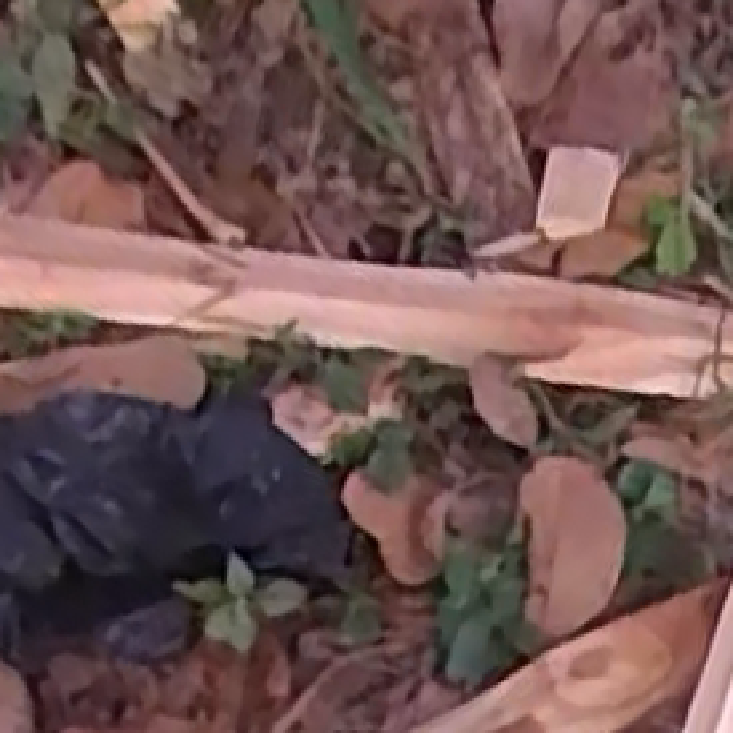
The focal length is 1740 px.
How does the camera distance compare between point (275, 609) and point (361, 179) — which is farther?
point (361, 179)

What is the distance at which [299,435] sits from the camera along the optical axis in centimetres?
86.9

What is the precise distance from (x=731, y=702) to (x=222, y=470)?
266 mm

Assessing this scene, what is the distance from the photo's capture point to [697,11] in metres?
1.027

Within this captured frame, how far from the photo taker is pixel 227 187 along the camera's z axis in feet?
3.267

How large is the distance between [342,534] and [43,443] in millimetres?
141

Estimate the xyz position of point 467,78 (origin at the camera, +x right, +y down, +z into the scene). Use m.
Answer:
(0.059, -0.167, 1.019)

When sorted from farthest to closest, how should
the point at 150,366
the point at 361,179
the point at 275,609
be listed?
1. the point at 361,179
2. the point at 150,366
3. the point at 275,609

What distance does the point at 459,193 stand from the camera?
0.985 metres

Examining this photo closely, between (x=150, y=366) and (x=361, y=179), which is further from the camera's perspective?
(x=361, y=179)

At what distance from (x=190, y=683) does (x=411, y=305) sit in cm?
23.5

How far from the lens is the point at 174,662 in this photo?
0.787 meters

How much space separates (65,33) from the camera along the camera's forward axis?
104.2 centimetres

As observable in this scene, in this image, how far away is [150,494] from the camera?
33.07 inches

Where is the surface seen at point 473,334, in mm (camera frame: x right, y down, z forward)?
(54, -16, 884)

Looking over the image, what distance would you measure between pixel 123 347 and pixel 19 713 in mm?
216

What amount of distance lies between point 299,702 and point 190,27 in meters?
0.442

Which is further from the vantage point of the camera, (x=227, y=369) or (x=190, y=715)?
(x=227, y=369)

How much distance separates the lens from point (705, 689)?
74.5cm

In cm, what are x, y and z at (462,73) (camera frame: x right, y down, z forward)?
(5.6, -17.0, 102.2)

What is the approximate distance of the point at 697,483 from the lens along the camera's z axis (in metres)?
0.853

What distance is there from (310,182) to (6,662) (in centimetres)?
34.7

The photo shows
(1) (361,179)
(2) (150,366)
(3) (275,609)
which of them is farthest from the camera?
(1) (361,179)
